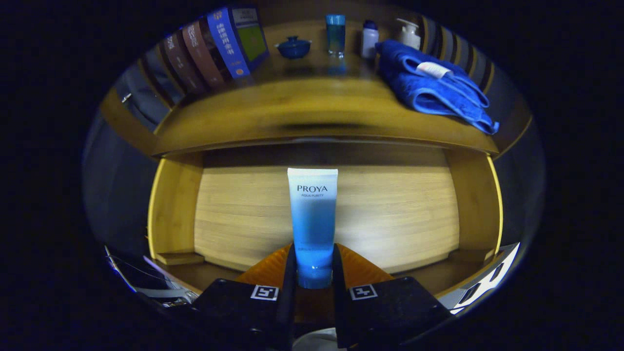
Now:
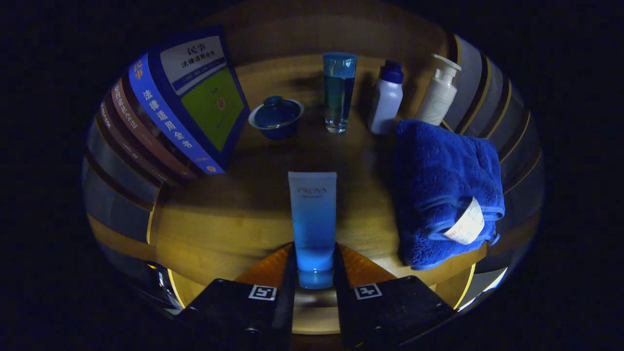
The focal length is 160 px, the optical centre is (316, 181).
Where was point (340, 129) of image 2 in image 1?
[340, 56]
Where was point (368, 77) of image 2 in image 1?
[356, 32]
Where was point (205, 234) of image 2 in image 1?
[225, 109]
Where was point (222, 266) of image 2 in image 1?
[233, 125]
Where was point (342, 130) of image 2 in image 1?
[342, 56]
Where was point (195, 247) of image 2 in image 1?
[210, 120]
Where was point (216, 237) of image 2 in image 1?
[235, 107]
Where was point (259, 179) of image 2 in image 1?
[280, 74]
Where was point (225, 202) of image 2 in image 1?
[250, 88]
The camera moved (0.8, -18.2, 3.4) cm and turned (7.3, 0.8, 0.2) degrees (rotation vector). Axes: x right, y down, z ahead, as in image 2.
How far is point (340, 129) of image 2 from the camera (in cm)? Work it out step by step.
Match in image 1: (340, 56)
Lens distortion: too large to triangulate
Depth by eye ≈ 22.8 cm
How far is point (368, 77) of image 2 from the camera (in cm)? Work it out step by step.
Match in image 1: (356, 32)
Lens distortion: too large to triangulate
Depth by eye ≈ 19.0 cm
